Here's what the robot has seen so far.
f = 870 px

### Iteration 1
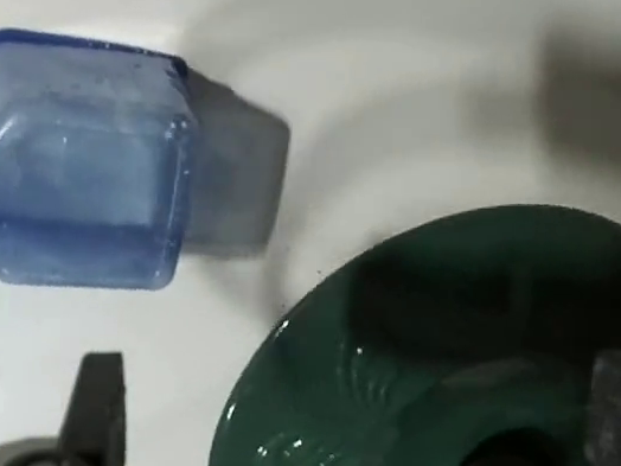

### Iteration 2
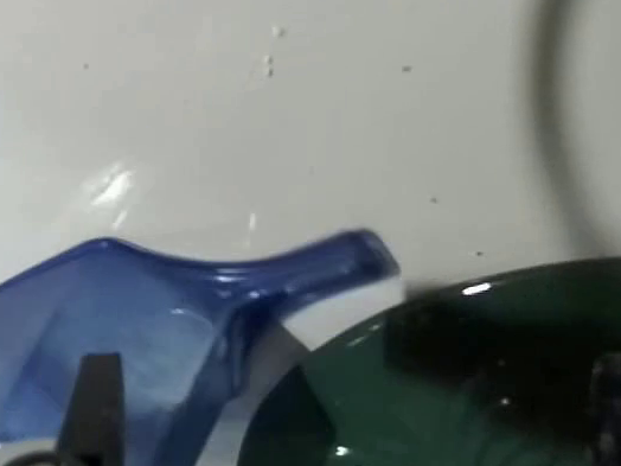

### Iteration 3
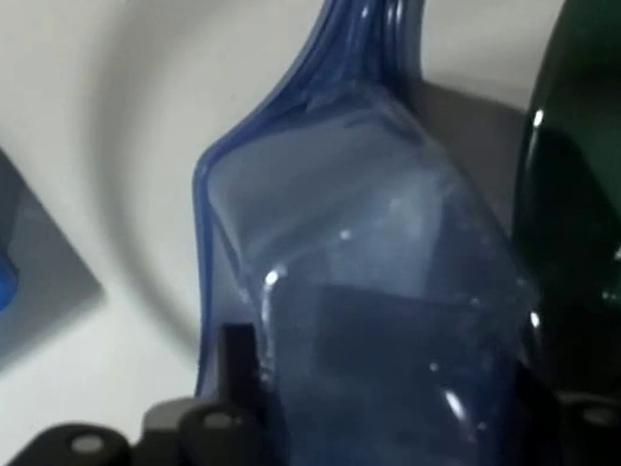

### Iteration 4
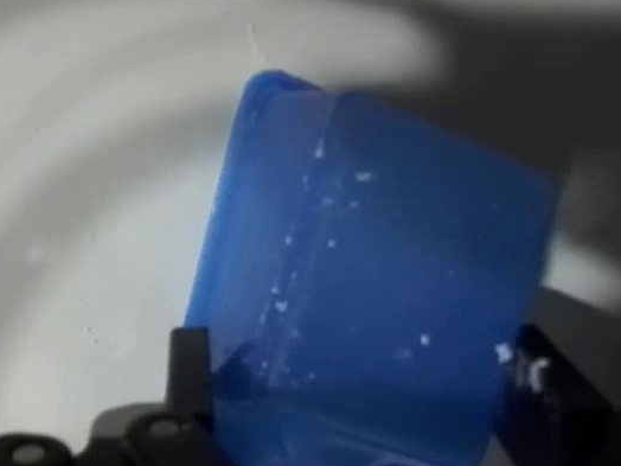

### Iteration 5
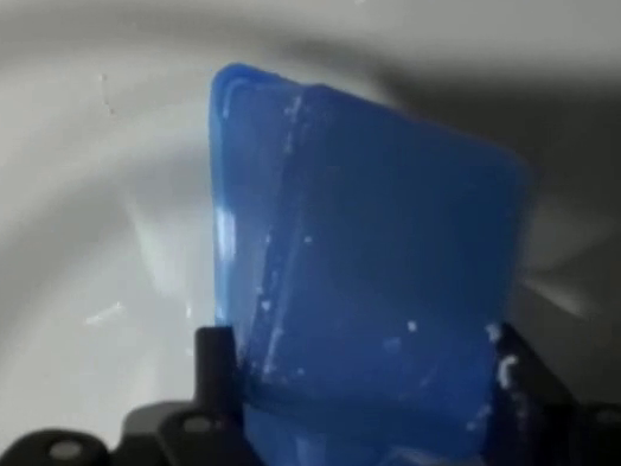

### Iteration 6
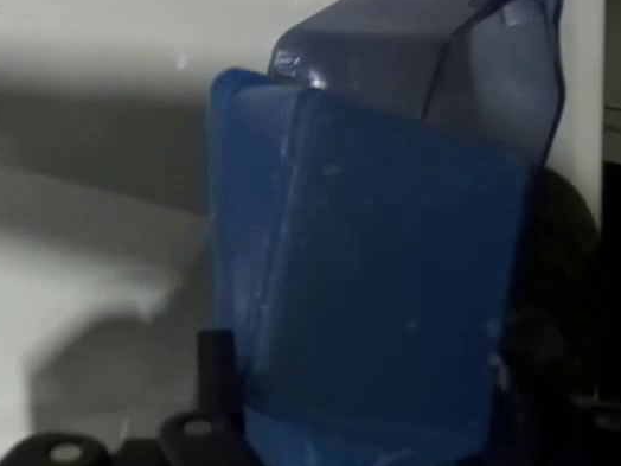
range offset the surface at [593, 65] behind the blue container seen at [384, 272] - 255 mm
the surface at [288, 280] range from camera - 146 mm
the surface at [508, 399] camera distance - 152 mm
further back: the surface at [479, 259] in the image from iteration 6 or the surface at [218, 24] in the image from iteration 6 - the surface at [218, 24] in the image from iteration 6
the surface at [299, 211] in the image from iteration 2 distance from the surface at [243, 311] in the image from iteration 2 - 33 mm
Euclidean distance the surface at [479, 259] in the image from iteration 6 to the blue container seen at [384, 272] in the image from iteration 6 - 17 mm
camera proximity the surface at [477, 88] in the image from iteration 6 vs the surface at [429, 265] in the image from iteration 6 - the surface at [429, 265] in the image from iteration 6
